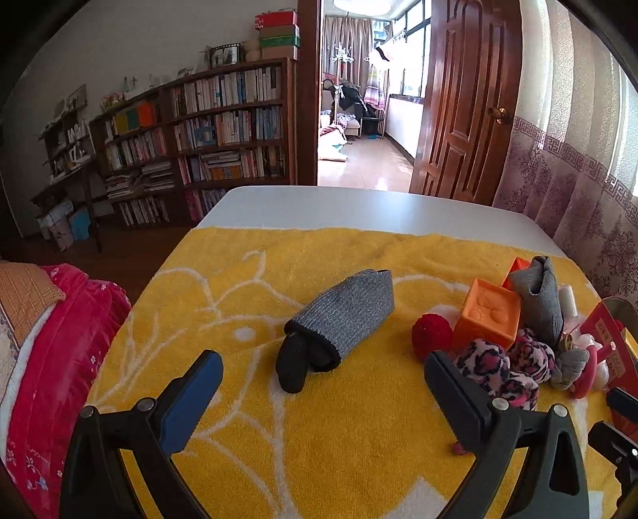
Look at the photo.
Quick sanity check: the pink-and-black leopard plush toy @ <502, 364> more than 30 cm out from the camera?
no
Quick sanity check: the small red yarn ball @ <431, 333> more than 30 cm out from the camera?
no
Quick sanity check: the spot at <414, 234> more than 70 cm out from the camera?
no
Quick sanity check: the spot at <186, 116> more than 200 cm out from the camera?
no
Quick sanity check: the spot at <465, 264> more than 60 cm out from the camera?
no
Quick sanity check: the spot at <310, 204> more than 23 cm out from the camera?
yes
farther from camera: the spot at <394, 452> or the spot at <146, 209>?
It would be the spot at <146, 209>.
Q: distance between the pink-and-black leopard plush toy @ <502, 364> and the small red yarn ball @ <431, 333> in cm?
Close to 6.6 cm.
